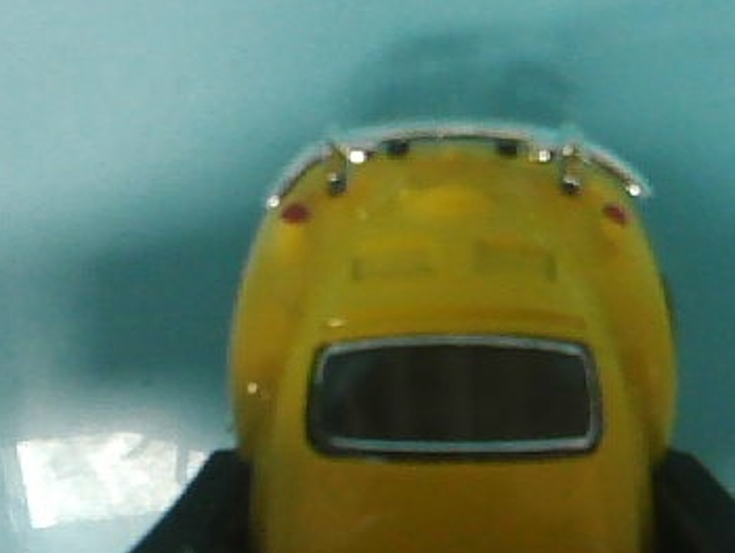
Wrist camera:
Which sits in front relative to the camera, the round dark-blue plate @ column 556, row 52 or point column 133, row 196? no round dark-blue plate visible
